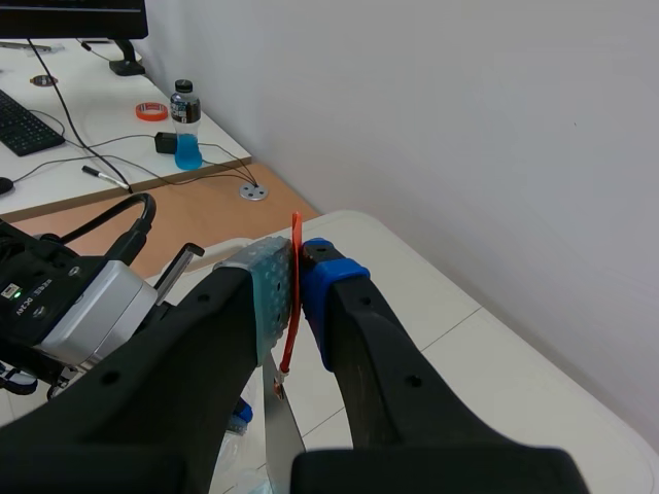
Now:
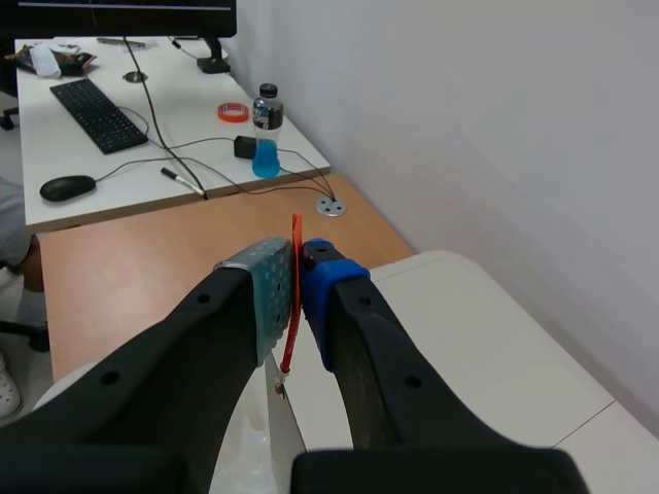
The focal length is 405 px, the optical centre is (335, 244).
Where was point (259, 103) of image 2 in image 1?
[176, 98]
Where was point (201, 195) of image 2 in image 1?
[126, 189]
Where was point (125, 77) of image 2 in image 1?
[32, 81]
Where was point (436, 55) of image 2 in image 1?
[330, 47]
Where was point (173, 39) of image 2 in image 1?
[82, 42]
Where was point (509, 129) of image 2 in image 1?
[394, 106]
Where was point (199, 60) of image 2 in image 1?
[112, 62]
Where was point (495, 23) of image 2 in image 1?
[373, 17]
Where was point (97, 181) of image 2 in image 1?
[14, 182]
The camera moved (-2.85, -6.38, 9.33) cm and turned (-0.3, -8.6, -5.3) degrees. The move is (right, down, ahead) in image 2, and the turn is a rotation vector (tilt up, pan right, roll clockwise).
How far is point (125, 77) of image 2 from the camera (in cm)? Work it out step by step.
Match in image 1: (32, 81)
Lens distortion: small
With the camera's turn undone = (32, 81) rotated by (0.3, 8.6, 5.3) degrees = (132, 71)
Disparity in x = 132 - 125 = 7 px, too small to triangulate
Depth by eye: about 128.3 cm
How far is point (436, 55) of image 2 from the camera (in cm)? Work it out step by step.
Match in image 1: (330, 47)
Lens distortion: small
With the camera's turn undone = (330, 47) rotated by (0.3, 8.6, 5.3) degrees = (410, 45)
Disparity in x = 410 - 436 = -26 px
Pixels from centre = 410 - 335 = 75 px
Depth = (focal length * move right - pixels from centre * move ahead) / disparity = (405 * (-2.85) - 75 * 9.33) / (-26) = (-1154.25 - 699.75) / (-26) = -1854 / (-26) = 71.3 cm
